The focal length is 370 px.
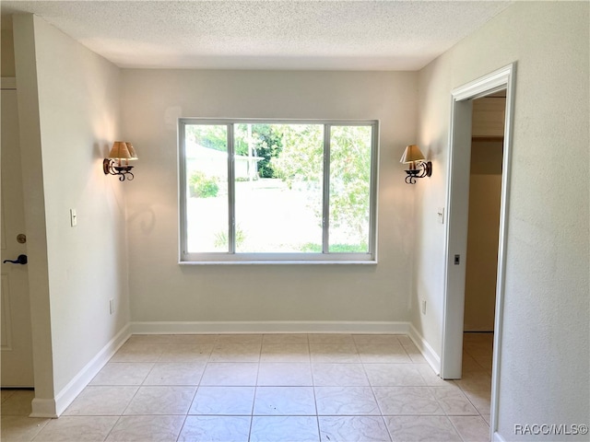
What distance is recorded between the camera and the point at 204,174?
138 inches

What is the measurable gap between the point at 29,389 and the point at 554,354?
315 centimetres

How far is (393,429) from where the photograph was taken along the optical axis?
7.26ft

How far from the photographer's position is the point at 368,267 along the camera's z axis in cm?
352

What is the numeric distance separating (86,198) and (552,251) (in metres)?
2.86

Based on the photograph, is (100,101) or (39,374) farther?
(100,101)

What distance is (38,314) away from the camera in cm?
225

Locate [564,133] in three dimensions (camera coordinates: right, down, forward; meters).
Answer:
(1.13, -0.37, 1.56)

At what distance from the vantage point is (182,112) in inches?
132

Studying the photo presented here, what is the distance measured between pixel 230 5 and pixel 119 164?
1.79 meters

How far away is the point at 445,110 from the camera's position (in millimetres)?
2750

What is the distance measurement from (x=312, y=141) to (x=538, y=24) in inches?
79.3

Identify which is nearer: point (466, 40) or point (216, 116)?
point (466, 40)

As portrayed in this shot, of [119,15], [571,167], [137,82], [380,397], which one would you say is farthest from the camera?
[137,82]

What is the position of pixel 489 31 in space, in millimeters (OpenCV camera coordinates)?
(1123, -1096, 2162)

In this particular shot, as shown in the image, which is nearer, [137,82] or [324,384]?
[324,384]

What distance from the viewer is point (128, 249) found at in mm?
3465

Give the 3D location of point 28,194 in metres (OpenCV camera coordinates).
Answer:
(-1.56, -0.15, 2.19)

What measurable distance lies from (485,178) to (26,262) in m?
3.72

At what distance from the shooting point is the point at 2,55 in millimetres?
2268

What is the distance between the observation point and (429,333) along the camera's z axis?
122 inches

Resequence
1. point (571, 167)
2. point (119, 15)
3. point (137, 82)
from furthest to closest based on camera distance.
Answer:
point (137, 82) > point (119, 15) > point (571, 167)

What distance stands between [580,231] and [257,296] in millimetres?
2624
